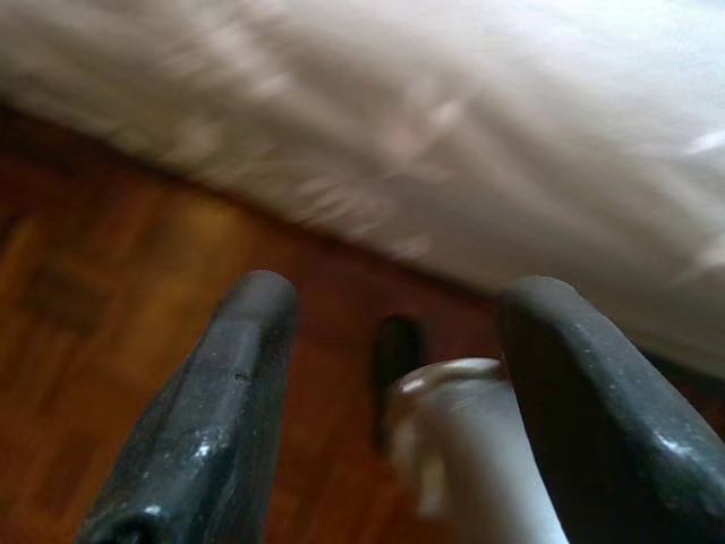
Comparing how far the surface at (270, 132) and the surface at (530, 383) are from the camera, the farther is the surface at (270, 132).
Relative to the camera, the surface at (363, 23) sits at a depth of 25.0 cm.
Between the surface at (534, 450) and the surface at (670, 186), the one more in the foreground is the surface at (534, 450).
In camera coordinates, the surface at (604, 86) has a depth of 23.8 cm.
The surface at (223, 119) sits 30.8 cm from the camera.
